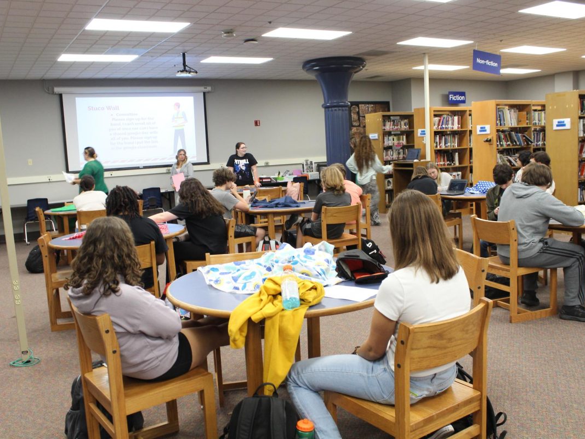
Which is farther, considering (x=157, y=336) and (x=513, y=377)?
(x=513, y=377)

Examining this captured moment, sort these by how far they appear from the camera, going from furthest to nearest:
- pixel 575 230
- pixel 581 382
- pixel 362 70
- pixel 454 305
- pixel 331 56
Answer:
pixel 362 70, pixel 331 56, pixel 575 230, pixel 581 382, pixel 454 305

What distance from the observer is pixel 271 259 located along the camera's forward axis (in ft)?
9.17

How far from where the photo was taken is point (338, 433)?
2.16m

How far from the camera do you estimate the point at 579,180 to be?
8.75 metres

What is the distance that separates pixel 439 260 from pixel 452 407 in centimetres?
54

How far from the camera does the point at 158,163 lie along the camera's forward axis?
1099cm

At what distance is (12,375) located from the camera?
362cm

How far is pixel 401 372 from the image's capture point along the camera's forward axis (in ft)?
6.12

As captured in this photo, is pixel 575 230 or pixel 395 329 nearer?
pixel 395 329

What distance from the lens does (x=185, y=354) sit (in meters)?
2.36

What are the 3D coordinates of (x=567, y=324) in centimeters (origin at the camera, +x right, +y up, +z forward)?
(203, -77, 415)

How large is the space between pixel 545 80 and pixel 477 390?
14.0 meters

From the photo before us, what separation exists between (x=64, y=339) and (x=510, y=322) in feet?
11.1

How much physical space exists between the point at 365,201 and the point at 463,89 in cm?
923

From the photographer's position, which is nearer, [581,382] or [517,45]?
[581,382]

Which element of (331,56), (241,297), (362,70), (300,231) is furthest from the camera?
(362,70)

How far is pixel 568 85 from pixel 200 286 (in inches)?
538

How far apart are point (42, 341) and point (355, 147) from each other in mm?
6290

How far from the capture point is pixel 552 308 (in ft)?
14.2

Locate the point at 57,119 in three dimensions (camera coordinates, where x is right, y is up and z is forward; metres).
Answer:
(-4.27, 1.81, 10.10)

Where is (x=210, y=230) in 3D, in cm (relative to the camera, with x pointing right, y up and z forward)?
(-70, -9, 472)

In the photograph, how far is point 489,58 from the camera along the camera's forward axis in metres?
8.32
